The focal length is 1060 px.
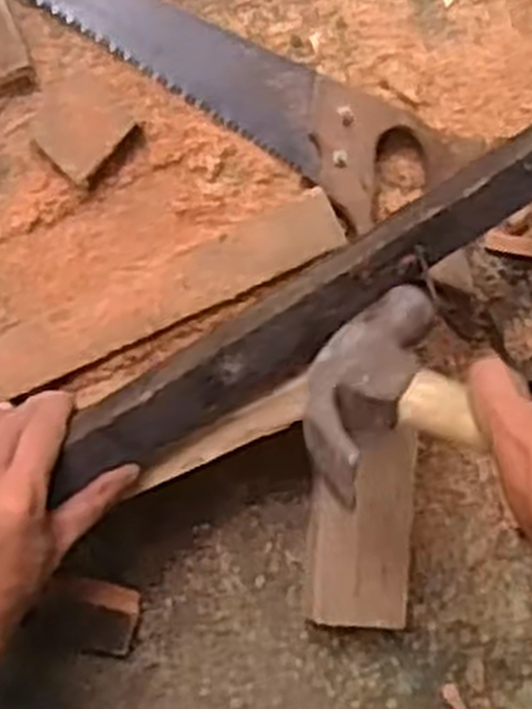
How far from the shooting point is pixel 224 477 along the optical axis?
26.55 inches

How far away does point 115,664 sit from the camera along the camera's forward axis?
66.7cm

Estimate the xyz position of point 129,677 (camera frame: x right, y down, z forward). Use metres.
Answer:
(-0.086, 0.205, 0.667)

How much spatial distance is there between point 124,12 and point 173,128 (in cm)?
7.8

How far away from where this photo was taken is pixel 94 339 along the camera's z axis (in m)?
0.61

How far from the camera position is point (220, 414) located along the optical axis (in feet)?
1.92

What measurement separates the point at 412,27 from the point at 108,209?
228 mm

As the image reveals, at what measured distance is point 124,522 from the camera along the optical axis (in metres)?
0.67

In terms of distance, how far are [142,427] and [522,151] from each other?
250 millimetres

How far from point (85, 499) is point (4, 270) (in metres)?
0.18

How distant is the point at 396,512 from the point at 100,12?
1.183 feet

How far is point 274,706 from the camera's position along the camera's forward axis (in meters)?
0.68

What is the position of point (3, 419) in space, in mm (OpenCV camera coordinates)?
(-141, 35, 565)

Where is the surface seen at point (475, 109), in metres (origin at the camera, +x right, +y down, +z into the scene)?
(0.136, -0.158, 0.687)

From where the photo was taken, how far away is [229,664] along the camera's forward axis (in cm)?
67.7

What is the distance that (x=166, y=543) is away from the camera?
671 millimetres

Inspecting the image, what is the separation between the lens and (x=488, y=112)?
68.9 cm
